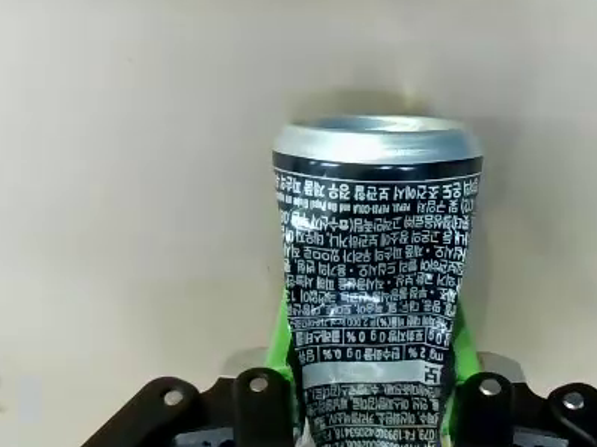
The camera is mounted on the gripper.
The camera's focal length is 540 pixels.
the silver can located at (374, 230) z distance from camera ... 11.4 cm.
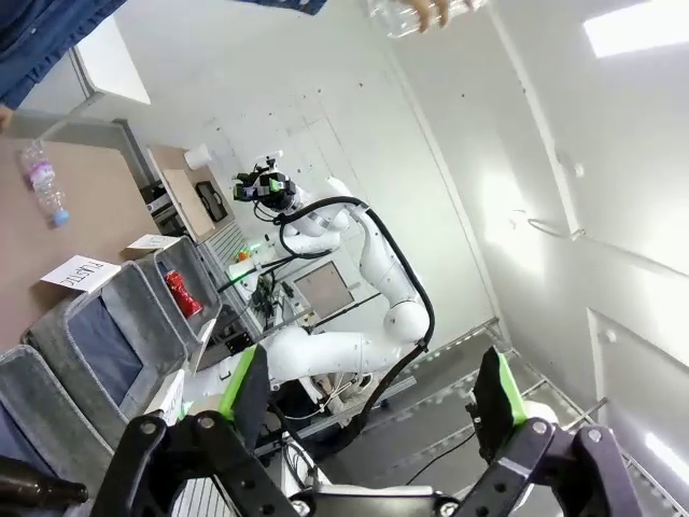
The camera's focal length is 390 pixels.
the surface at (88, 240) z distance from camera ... 64.4 cm.
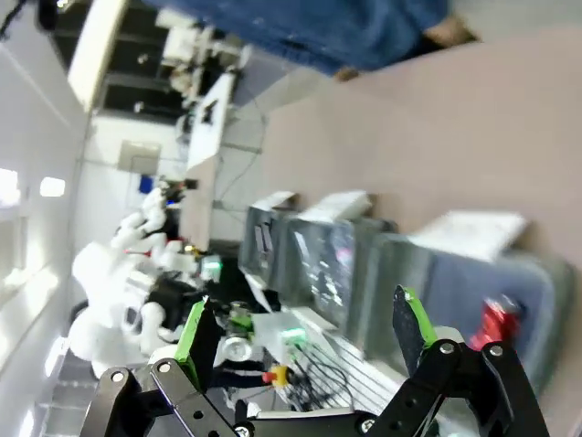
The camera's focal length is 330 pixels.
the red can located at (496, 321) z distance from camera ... 34.9 cm.
